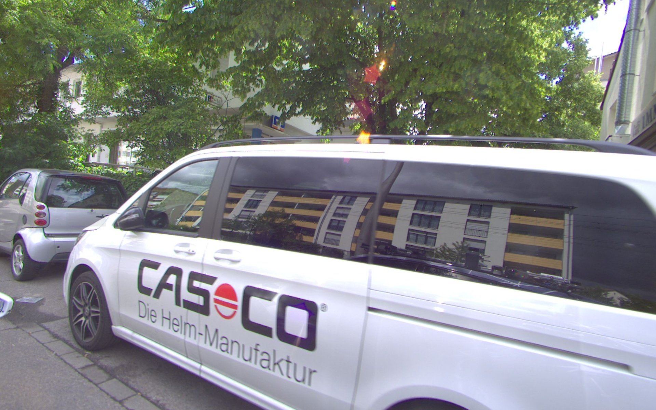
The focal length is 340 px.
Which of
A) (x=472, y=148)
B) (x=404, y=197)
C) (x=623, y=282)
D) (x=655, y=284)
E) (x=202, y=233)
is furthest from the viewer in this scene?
(x=202, y=233)

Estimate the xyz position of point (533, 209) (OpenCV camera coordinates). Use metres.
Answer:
(0.84, -0.02, 1.38)

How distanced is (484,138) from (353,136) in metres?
0.73

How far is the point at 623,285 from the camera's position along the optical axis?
1.25 metres

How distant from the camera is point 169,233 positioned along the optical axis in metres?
2.54

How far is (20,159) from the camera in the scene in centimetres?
786

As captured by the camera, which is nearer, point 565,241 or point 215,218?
point 565,241

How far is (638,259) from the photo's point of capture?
124 cm

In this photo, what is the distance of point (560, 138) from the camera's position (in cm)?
146

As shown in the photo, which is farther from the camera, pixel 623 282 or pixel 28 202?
pixel 28 202

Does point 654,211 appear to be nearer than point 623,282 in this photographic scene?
Yes

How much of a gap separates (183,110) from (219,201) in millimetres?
6100

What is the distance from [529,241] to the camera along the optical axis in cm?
138

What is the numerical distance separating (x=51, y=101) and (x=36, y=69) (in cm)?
495

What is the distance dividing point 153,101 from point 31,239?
4.64 metres

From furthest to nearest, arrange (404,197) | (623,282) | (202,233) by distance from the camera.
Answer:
1. (202,233)
2. (404,197)
3. (623,282)

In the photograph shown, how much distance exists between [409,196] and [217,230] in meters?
1.30

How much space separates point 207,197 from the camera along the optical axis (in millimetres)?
2440

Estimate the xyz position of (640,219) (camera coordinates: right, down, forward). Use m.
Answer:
(1.17, 0.02, 1.27)

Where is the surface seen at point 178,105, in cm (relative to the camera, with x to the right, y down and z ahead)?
(-337, -233, 753)

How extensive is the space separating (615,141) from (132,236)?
3.13m

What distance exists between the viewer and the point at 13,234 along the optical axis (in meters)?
4.76

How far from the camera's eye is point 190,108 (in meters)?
7.61
